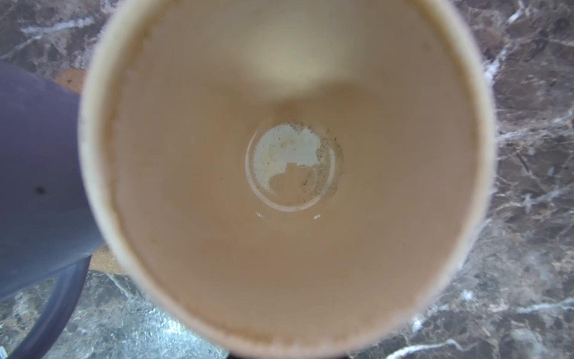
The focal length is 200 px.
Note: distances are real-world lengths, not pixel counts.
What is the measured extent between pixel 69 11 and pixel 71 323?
0.199 meters

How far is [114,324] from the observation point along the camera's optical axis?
0.144 meters

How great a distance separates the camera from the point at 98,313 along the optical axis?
0.470ft

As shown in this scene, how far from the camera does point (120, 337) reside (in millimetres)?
145

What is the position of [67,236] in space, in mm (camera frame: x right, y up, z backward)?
(-79, -19, -73)

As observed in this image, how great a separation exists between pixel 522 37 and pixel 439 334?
20.6 centimetres

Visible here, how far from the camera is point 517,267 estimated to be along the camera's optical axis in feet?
0.489

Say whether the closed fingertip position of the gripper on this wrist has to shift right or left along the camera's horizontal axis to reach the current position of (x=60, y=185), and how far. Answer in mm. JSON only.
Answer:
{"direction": "left", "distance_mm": 74}

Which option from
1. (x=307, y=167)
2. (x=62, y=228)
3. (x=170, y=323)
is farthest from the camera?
(x=170, y=323)

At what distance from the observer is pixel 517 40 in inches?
5.48

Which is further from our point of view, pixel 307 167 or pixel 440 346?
pixel 440 346

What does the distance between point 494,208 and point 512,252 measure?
3.5 centimetres

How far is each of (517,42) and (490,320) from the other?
18.8 centimetres

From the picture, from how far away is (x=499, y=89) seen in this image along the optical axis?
0.141 metres

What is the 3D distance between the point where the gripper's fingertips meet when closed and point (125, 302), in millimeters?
127

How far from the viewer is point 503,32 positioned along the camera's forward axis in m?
0.139

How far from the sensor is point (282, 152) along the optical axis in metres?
0.124

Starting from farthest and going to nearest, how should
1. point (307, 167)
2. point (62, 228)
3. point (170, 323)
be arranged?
point (170, 323) > point (307, 167) > point (62, 228)

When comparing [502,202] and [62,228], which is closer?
[62,228]

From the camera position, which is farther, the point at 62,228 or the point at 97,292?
the point at 97,292

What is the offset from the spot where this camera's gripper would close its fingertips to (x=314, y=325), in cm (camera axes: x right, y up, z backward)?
(0.8, 1.7, 4.6)

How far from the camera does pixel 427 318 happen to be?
0.491ft

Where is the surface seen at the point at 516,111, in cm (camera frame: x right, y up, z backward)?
(16.4, 4.5, -14.2)

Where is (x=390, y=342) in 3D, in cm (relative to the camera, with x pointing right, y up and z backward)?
(7.9, -11.4, -15.0)

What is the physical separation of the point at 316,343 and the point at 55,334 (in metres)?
0.134

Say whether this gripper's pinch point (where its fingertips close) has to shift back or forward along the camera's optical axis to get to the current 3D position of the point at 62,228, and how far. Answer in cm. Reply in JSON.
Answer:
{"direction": "back", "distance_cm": 2.4}

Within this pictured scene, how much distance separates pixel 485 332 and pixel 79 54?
342mm
